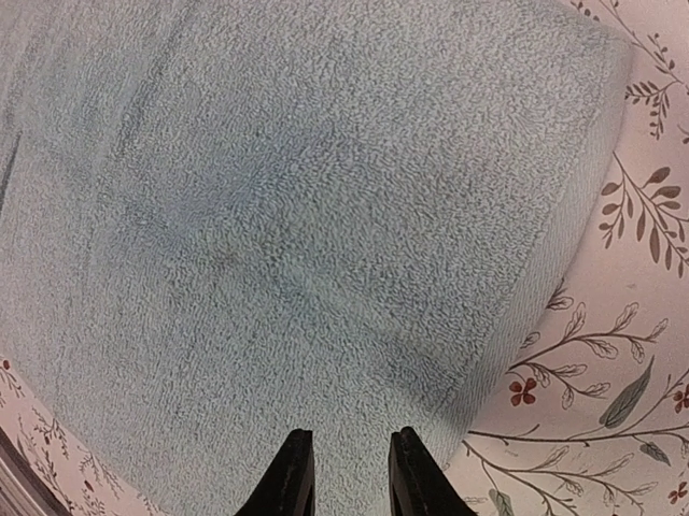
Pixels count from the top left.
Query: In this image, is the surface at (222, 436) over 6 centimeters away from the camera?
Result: Yes.
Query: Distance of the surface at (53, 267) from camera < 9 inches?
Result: Yes.
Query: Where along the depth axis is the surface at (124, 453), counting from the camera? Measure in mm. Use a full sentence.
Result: The z-distance from the camera to the surface at (124, 453) is 154 millimeters.
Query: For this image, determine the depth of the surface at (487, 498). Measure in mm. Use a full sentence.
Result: Along the camera's viewing axis, the surface at (487, 498) is 124 millimeters out.
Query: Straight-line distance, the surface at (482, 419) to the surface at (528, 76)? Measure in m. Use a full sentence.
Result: Measured point to point, the surface at (482, 419) and the surface at (528, 76) are 0.131 meters apart.
